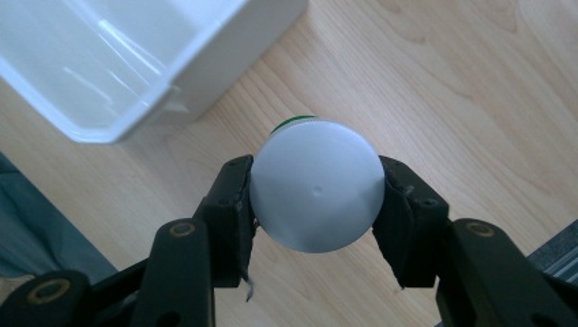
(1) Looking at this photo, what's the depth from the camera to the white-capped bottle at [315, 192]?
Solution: The depth is 8.9 cm.
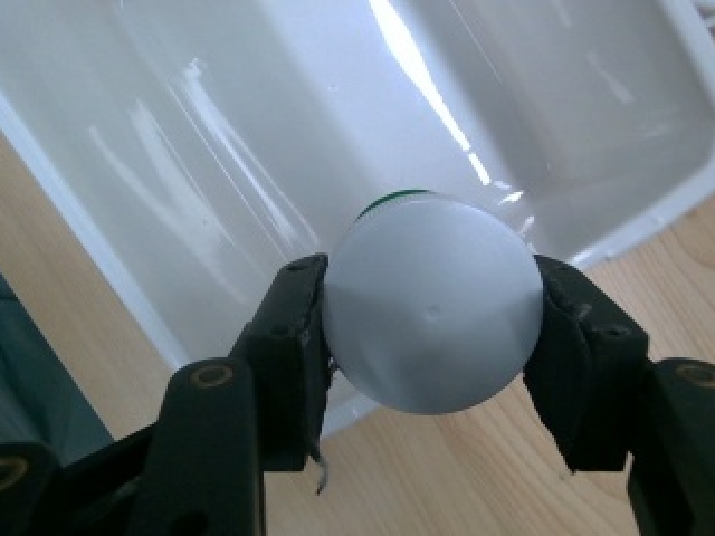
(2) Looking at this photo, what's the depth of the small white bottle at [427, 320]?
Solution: The depth is 8.7 cm.
